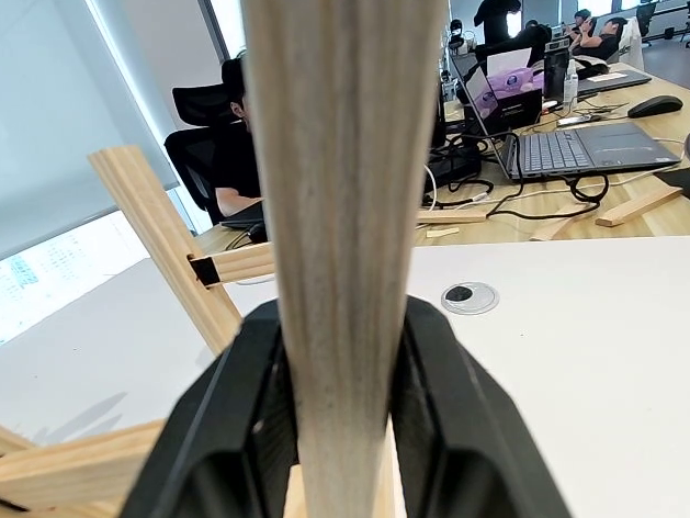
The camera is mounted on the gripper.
In terms of distance from the camera, by what margin does the spot at 59,412 exceed the spot at 671,409 in cm?
15.7 centimeters
In terms of distance from the camera, by what margin does the spot at 645,308 exceed the spot at 396,292 in cm?
22.1 centimeters
How much distance separates the camera from the spot at 437,280 in cm?
40.3 centimeters
